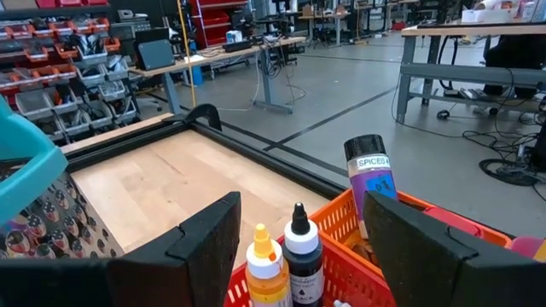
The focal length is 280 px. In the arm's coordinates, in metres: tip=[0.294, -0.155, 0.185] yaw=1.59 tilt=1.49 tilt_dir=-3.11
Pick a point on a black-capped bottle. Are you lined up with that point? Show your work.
Black-capped bottle: at (300, 247)
Going straight down, the gripper lands: below the image
Offset right in the image: about -0.002 m
Offset up in the image: about 0.071 m
Image right, in the arm's axes = (cos(yaw), sin(yaw)) = (cos(1.59), sin(1.59)) = (-0.019, 1.000)
Image up, in the arm's axes = (-sin(yaw), cos(yaw)) = (-1.000, -0.019)
Move = offset right * image right + offset up * image up = -0.002 * (-0.019, 1.000) + 0.071 * (-1.000, -0.019) = (-0.071, -0.003) m
New position = tip + move = (0.294, -0.155) + (-0.071, -0.003) = (0.223, -0.158) m
Distance to move = sqrt((-0.071)^2 + (-0.003)^2) = 0.071 m
Lined up (within 0.02 m)? 0.071 >= 0.02, so no
